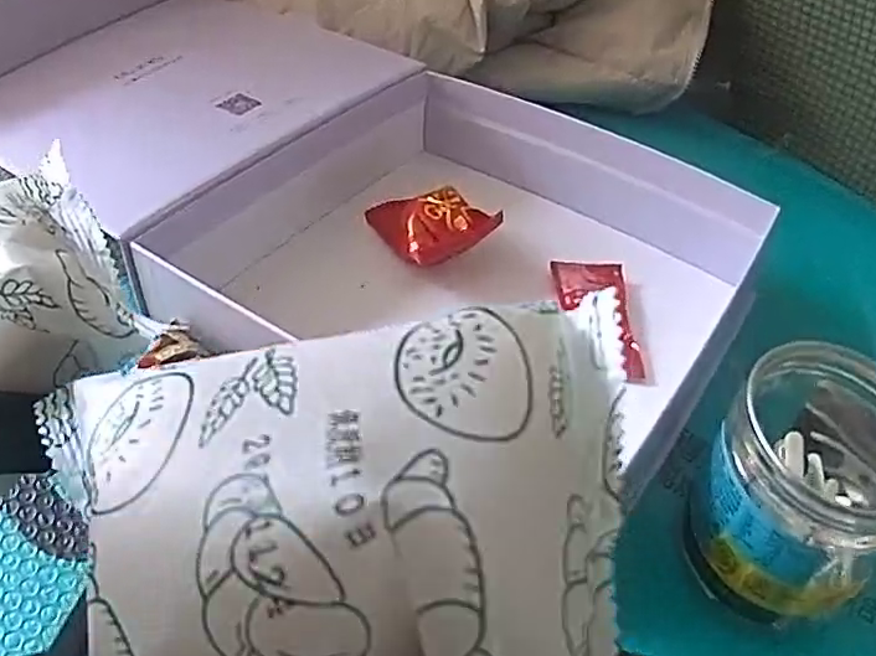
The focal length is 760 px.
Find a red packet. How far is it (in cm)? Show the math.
Location: (432, 228)
Edge pixels: (382, 240), (500, 210)
Apparent size = √((500 − 382)² + (240 − 210)²) = 122 px
Actual size ≈ 6.2 cm
Depth = focal length × actual size / apparent size = 760 × 6.2 / 122 = 38.6 cm
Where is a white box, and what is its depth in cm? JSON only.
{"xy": [231, 139], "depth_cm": 35.8}
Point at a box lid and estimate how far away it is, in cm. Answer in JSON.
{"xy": [163, 88], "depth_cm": 40.2}
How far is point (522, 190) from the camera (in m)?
0.42
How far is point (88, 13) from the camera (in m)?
0.46
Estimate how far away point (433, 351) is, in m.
0.10
